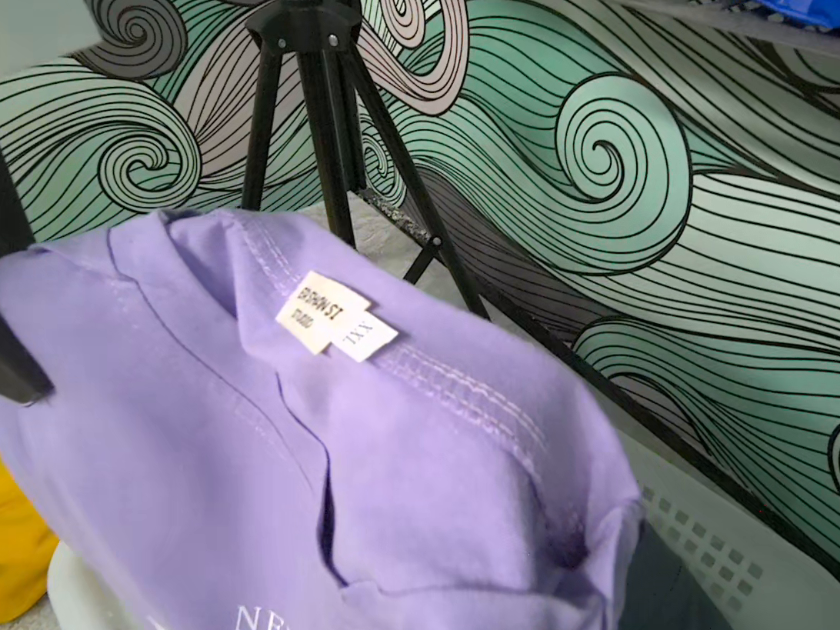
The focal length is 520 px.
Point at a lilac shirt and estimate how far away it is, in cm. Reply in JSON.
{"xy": [192, 441], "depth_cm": 15.4}
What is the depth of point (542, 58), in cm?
44.0
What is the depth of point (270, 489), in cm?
14.8
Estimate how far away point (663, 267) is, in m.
0.43
